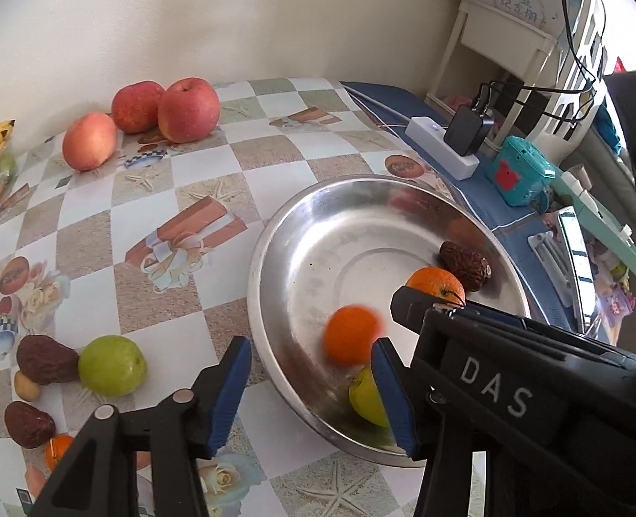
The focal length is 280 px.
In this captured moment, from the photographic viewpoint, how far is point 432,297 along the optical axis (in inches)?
4.83

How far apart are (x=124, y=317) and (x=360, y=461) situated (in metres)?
0.192

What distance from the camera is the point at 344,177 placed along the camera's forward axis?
23.6 centimetres

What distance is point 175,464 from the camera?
0.153ft

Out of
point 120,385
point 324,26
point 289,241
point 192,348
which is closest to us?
point 120,385

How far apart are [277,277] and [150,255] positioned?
107 mm

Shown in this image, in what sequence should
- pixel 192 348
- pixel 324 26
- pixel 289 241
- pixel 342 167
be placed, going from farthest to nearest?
pixel 324 26, pixel 342 167, pixel 289 241, pixel 192 348

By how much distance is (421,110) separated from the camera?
461 millimetres

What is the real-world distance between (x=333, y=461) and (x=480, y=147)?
0.544m

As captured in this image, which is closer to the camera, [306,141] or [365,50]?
[306,141]

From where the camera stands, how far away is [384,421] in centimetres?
13.8

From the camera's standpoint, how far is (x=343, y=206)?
0.241 m

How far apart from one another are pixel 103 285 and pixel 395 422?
8.68 inches

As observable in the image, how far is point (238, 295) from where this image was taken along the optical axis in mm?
195

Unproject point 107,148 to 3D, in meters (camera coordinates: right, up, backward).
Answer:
(-0.238, 0.129, -0.235)

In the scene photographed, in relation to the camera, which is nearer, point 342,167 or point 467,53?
point 342,167

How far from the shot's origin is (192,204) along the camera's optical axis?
0.737 feet

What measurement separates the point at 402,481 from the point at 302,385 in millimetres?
101

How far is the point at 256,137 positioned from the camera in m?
0.300

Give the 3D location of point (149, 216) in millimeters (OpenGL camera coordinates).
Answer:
(-146, 38, -211)

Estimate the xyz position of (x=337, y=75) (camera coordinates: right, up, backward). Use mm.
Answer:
(41, 354, -457)

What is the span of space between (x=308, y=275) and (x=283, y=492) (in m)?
0.156

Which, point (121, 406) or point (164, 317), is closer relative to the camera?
point (121, 406)
